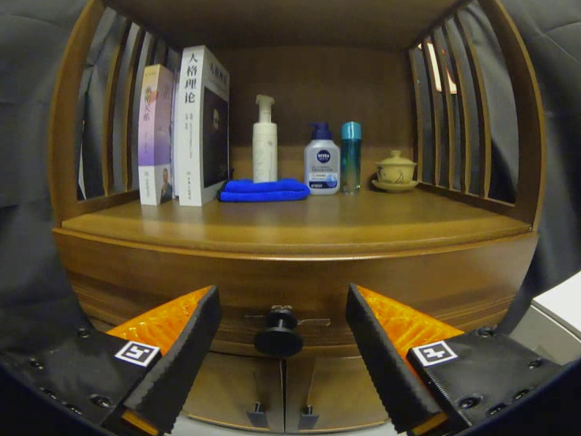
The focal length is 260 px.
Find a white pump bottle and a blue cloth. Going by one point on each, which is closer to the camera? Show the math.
White pump bottle: at (263, 135), depth ≈ 42.3 cm
Blue cloth: at (287, 190), depth ≈ 38.2 cm
Comparison: 38.2 < 42.3
Closer to the camera: blue cloth
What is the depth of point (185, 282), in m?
0.19
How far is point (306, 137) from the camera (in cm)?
52.0
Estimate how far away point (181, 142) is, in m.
0.33
